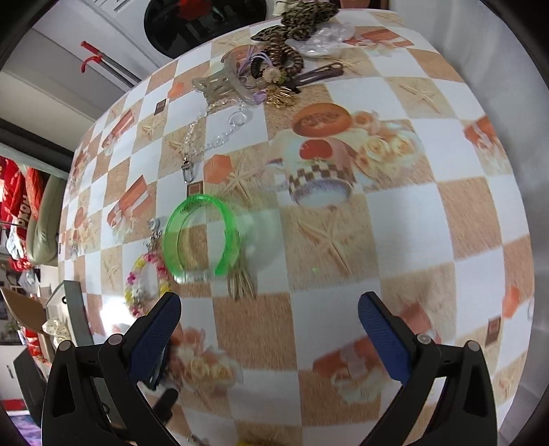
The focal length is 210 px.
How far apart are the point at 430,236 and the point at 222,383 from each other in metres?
0.210

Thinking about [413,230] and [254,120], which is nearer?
[413,230]

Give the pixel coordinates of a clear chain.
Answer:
(213,137)

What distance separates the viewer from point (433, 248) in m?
0.121

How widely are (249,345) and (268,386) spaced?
4.0 cm

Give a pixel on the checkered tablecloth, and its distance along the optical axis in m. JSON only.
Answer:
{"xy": [343, 240], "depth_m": 0.143}

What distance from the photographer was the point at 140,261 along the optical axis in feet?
0.628

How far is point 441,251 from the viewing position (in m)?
0.119

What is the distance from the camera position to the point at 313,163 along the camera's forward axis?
0.519 ft

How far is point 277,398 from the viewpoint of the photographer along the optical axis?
0.136m

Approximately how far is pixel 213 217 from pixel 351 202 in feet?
0.370

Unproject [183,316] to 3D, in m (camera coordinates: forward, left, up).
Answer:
(0.173, 0.079, -0.075)

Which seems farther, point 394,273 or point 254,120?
point 254,120

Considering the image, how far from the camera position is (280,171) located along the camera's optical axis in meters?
0.165

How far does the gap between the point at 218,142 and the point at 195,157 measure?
28 mm

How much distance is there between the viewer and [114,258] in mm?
217

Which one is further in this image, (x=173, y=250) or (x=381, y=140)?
(x=173, y=250)

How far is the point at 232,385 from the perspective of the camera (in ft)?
0.490

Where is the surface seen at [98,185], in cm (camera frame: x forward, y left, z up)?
(26.0, 28.5, 8.2)
